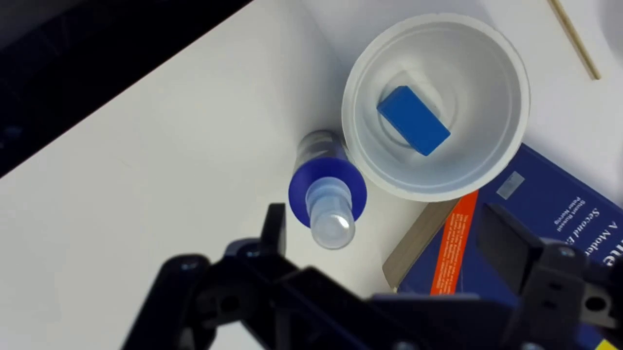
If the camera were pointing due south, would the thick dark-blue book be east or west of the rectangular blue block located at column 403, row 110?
West.
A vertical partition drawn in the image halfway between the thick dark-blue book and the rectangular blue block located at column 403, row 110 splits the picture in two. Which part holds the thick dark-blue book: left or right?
Right.
